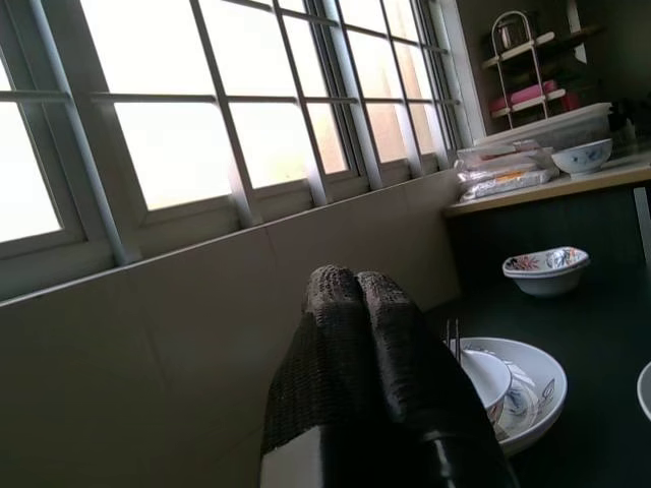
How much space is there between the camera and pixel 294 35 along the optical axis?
32.82 inches

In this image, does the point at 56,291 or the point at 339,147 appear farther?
the point at 339,147

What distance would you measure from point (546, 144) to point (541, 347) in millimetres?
767

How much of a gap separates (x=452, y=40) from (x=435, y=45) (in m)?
0.063

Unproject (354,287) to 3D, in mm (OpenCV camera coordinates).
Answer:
(5, 9, 84)

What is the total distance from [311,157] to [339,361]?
0.715 meters

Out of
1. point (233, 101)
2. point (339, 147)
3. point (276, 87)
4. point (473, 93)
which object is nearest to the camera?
point (233, 101)

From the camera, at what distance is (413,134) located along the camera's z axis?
1.060 metres

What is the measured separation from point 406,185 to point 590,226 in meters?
0.372

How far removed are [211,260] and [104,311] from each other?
129 mm

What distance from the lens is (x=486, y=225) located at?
93.0 cm

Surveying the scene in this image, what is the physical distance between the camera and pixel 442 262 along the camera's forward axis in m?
0.951

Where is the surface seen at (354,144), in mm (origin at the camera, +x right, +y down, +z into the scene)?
(58, -221, 919)

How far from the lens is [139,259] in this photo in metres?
0.474

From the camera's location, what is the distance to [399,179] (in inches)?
40.80

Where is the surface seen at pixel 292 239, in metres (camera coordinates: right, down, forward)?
(-0.052, -0.007, 0.592)

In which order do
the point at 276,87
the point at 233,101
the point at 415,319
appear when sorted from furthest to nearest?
the point at 276,87, the point at 233,101, the point at 415,319

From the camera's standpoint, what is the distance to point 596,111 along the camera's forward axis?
107.6cm

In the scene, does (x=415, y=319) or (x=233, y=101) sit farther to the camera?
(x=233, y=101)

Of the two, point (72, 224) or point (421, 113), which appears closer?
point (72, 224)

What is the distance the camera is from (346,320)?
2.80 inches

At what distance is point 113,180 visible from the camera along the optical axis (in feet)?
1.534

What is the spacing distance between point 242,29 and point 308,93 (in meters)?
0.188
